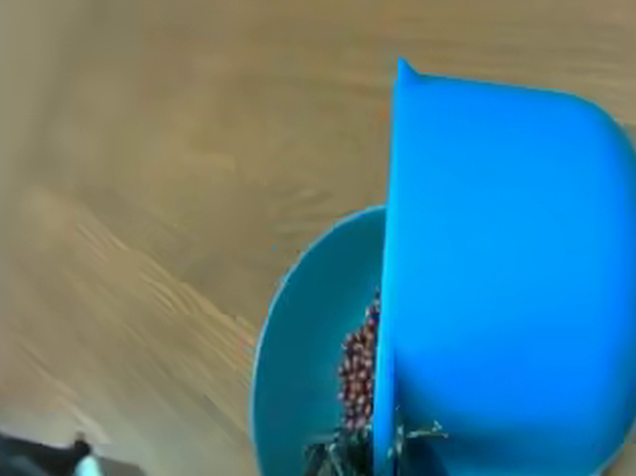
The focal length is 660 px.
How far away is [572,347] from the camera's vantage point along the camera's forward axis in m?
0.097

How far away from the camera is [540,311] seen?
0.096 metres

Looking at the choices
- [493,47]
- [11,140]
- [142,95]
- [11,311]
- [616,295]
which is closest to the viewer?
[616,295]

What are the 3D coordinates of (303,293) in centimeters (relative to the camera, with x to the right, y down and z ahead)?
(-0.7, 3.0, 36.2)

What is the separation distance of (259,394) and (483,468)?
10.26 inches

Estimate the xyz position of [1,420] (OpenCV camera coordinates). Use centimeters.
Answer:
(-34.9, 20.3, 77.5)

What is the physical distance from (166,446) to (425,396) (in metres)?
0.501

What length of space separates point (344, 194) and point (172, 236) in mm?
215

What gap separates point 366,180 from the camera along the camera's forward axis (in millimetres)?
481

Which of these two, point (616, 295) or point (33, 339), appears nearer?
point (616, 295)

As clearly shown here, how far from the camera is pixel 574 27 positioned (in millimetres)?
391

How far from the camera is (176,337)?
58.9cm

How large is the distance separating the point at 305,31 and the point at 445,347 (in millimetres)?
528

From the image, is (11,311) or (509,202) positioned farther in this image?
(11,311)

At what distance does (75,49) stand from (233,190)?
1.607ft

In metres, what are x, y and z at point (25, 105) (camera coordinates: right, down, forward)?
(-0.411, -0.188, 0.973)

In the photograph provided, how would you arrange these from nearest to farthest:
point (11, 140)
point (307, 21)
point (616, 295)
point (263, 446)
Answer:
point (616, 295) → point (263, 446) → point (307, 21) → point (11, 140)

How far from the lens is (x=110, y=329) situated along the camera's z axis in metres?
0.668

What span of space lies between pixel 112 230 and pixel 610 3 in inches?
21.23

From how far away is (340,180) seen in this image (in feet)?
1.642

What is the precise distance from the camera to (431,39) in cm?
47.5

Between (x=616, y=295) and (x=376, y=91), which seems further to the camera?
(x=376, y=91)

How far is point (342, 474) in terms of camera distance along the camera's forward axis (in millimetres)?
77
